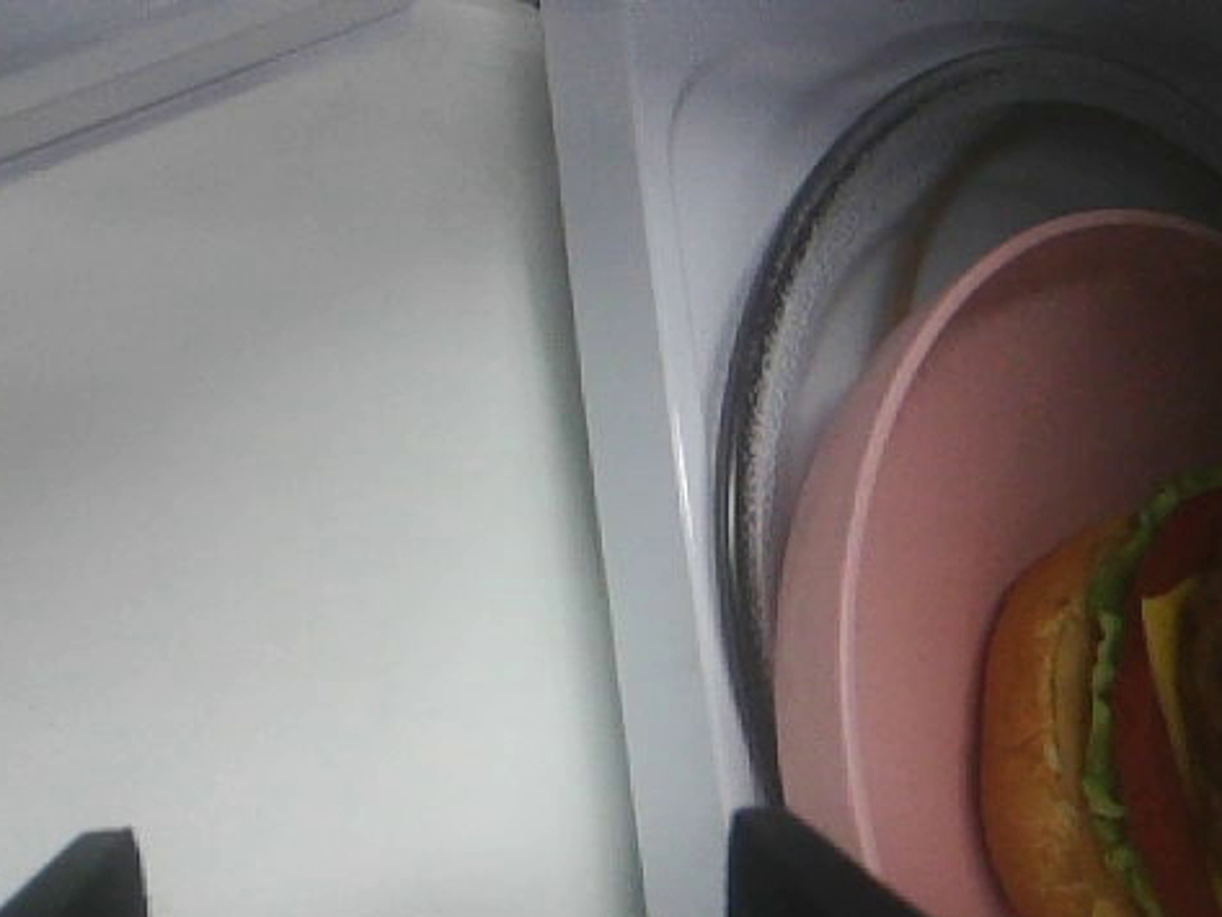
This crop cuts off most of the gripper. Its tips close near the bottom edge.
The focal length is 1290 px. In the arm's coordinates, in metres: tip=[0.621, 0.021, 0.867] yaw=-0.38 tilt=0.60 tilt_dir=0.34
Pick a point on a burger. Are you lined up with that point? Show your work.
Burger: at (1112, 729)
Spot straight below the gripper: (73, 750)
Error right in the picture: about 0.178 m
Error up in the picture: about 0.004 m
Picture right, in the arm's axes = (cos(yaw), sin(yaw)) = (cos(-0.38), sin(-0.38)) = (0.929, -0.371)
Picture up, in the arm's axes = (-sin(yaw), cos(yaw)) = (0.371, 0.929)
Move = error right * picture right + error up * picture up = 0.178 * (0.929, -0.371) + 0.004 * (0.371, 0.929) = (0.167, -0.062) m
Target = tip + move = (0.621, 0.021) + (0.167, -0.062) = (0.788, -0.041) m
Length of the move = sqrt(0.167^2 + (-0.062)^2) = 0.178 m
Lined up (within 0.02 m)? 0.178 >= 0.02, so no
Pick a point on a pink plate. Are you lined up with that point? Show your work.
Pink plate: at (1073, 375)
Spot straight below the gripper: (73, 750)
Error right in the picture: about 0.220 m
Error up in the picture: about 0.081 m
Picture right, in the arm's axes = (cos(yaw), sin(yaw)) = (cos(-0.38), sin(-0.38)) = (0.929, -0.371)
Picture up, in the arm's axes = (-sin(yaw), cos(yaw)) = (0.371, 0.929)
Move = error right * picture right + error up * picture up = 0.220 * (0.929, -0.371) + 0.081 * (0.371, 0.929) = (0.234, -0.006) m
Target = tip + move = (0.621, 0.021) + (0.234, -0.006) = (0.855, 0.015) m
Length of the move = sqrt(0.234^2 + (-0.006)^2) = 0.234 m
Lined up (within 0.02 m)? 0.234 >= 0.02, so no
